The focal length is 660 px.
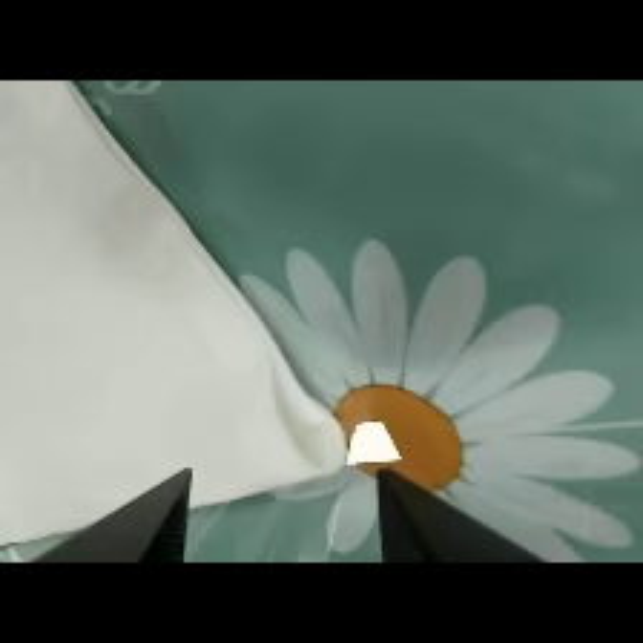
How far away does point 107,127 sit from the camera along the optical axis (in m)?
0.193

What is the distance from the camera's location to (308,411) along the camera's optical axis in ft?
0.710

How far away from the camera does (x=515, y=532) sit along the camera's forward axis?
205 millimetres

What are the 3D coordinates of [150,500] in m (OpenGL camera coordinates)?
(-0.032, -0.036, -0.166)

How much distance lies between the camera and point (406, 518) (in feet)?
0.546

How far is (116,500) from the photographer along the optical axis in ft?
0.989

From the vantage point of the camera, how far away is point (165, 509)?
16.2cm

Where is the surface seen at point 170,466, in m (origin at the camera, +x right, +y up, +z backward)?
(-0.044, -0.045, -0.269)

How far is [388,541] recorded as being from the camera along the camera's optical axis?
18.3 cm

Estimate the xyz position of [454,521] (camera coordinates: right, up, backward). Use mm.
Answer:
(41, -38, -153)

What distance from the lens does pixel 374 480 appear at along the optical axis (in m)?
0.224

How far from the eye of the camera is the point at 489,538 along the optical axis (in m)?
0.144
